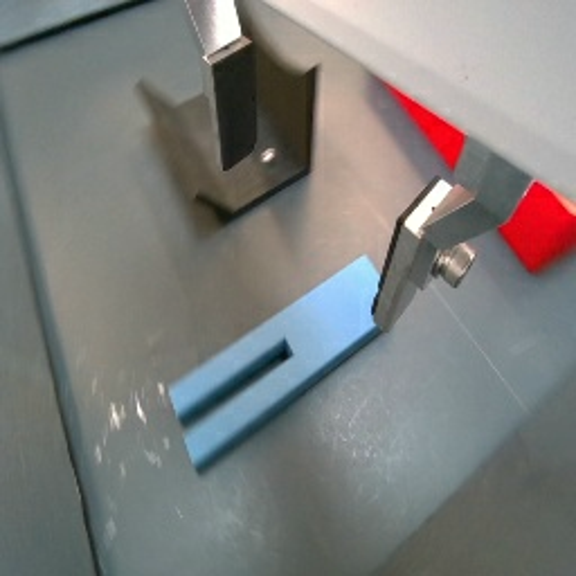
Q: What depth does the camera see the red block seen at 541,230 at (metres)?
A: 0.249
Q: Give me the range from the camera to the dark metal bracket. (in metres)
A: 0.308
